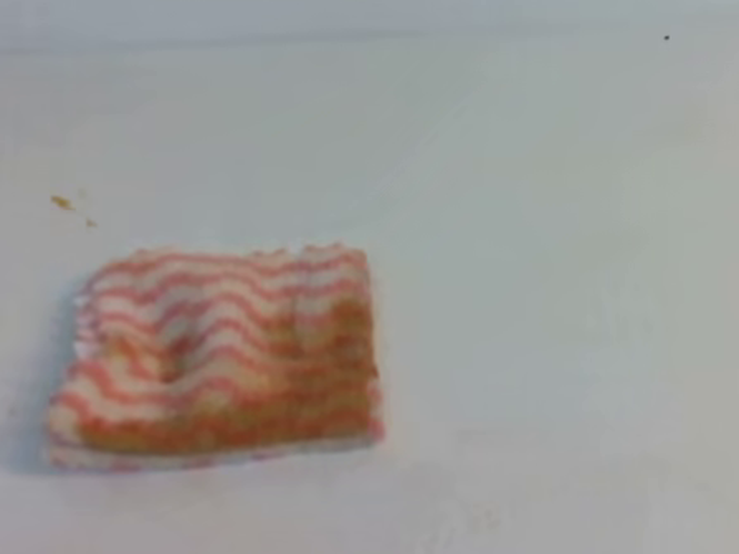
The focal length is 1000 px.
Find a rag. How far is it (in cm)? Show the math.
Location: (220, 354)
Opposite edges: (70, 362), (374, 346)
Span in the image = √((374 - 70)² + (362 - 346)²) = 304 px
Actual span ≈ 10.5 cm
Distance from the camera = focal length · actual span / span in the image = 1000 · 10.5 / 304 = 34.5 cm
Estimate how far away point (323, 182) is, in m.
0.47
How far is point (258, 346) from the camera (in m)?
0.36
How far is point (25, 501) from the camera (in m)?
0.32
